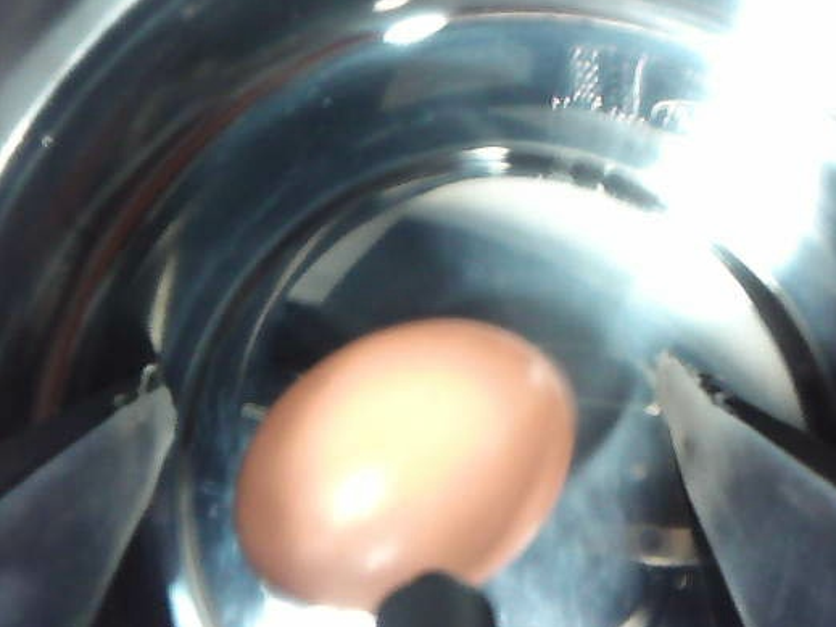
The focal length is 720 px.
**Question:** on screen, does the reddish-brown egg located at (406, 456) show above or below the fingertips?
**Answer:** below

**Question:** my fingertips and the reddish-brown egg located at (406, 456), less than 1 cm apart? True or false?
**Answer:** false

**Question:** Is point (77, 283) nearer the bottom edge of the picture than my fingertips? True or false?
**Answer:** false

